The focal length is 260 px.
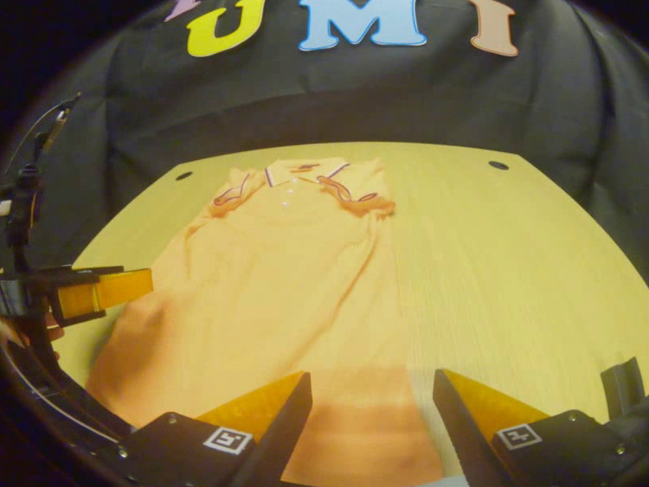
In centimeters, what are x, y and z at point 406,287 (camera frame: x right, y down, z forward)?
(8.6, 5.2, 26.0)

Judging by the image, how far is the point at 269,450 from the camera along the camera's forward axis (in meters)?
0.07

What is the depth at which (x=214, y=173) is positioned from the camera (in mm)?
605

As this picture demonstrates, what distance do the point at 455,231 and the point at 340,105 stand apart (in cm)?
53.8

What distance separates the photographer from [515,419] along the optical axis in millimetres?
60

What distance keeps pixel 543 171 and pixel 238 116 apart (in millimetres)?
936

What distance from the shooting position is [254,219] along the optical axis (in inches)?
15.33

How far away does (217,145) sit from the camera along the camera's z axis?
2.452 ft

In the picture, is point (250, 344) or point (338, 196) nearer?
point (250, 344)

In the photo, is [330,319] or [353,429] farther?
[330,319]

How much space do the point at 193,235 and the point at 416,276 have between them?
32.8cm

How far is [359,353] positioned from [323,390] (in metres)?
0.05

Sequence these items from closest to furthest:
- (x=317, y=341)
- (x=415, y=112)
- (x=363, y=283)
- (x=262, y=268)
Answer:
(x=317, y=341)
(x=363, y=283)
(x=262, y=268)
(x=415, y=112)

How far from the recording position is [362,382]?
7.22 inches

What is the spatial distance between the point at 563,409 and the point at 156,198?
84.1cm

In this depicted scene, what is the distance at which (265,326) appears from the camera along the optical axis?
239mm

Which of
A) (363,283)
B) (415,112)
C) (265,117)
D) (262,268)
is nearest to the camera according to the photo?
(363,283)

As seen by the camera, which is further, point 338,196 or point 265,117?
point 265,117

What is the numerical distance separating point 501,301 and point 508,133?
25.85 inches

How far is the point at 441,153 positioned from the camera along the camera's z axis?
0.57 m

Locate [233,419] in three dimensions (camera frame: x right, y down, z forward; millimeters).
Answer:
(-44, 82, 83)

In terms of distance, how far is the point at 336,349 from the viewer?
0.21 m

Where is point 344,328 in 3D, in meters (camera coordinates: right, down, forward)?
(0.017, 0.089, 0.230)
